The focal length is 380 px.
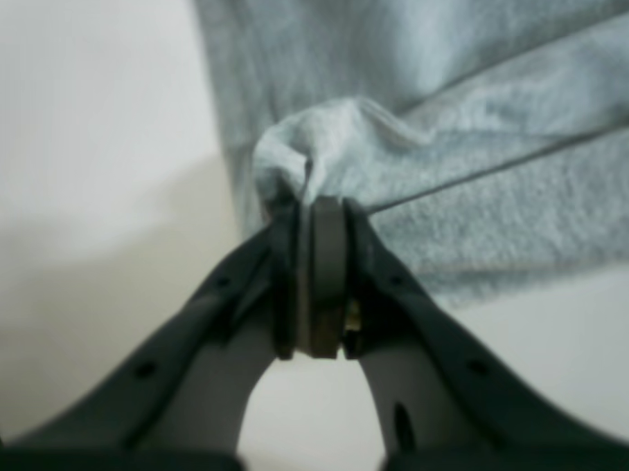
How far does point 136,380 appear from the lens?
2.33 inches

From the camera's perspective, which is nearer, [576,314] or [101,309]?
[576,314]

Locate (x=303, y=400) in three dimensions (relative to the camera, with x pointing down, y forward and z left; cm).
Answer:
(9.1, 20.5, 0.6)

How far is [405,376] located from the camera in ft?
0.248

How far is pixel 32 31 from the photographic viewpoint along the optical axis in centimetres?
22.4

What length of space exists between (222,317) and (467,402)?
4.7cm

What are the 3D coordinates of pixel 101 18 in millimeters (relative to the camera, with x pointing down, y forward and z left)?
(-117, 204, 114)

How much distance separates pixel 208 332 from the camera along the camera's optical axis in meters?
0.070

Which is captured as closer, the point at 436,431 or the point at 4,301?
the point at 436,431

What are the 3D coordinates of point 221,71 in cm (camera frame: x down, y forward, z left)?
(-7.9, 18.3, 4.5)

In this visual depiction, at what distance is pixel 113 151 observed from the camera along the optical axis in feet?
0.715

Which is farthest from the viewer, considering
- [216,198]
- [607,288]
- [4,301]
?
[4,301]

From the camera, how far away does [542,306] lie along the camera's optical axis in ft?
0.493

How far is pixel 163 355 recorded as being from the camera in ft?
0.210

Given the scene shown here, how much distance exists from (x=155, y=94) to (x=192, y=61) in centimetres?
2.8

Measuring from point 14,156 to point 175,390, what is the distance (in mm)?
272

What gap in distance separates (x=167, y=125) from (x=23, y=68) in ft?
0.373

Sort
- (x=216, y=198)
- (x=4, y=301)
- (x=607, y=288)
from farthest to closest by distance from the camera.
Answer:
(x=4, y=301)
(x=216, y=198)
(x=607, y=288)

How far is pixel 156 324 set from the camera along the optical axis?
231 millimetres

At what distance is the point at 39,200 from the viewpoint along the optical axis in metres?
0.249

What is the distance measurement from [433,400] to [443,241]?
0.321 feet

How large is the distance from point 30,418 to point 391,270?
0.358 metres

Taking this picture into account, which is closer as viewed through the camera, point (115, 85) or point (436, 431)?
point (436, 431)
